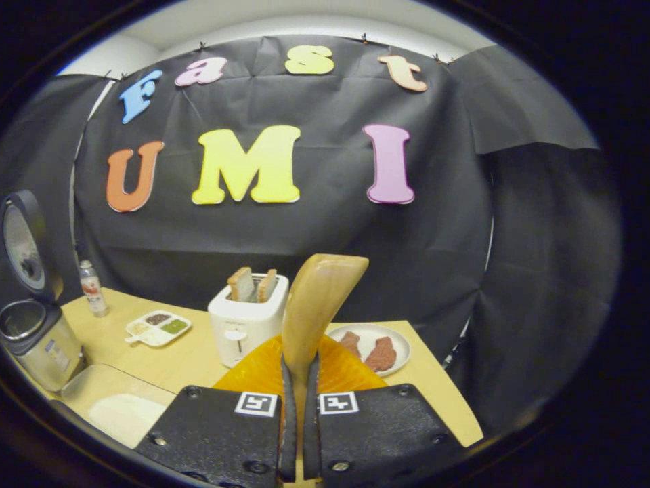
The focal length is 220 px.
From the camera's point of view, how much farther is the surface at (351, 349) than the surface at (198, 362)?
a: 5 cm b: 10 cm c: 2 cm
-> b
So how far is the surface at (246, 168) from the surface at (239, 377)?
a: 70 cm b: 45 cm c: 107 cm d: 29 cm
-> a
Please identify which of the surface at (248, 133) and the surface at (336, 388) is nearest the camera.
a: the surface at (336, 388) b: the surface at (248, 133)
-> a
For this image, is the camera closer to the surface at (243, 161) or not, when compared with the surface at (239, 377)?
a: No b: Yes
-> a
From the surface at (351, 349), how far is the surface at (198, 362)?
a: 13 cm b: 32 cm c: 8 cm d: 21 cm
-> b
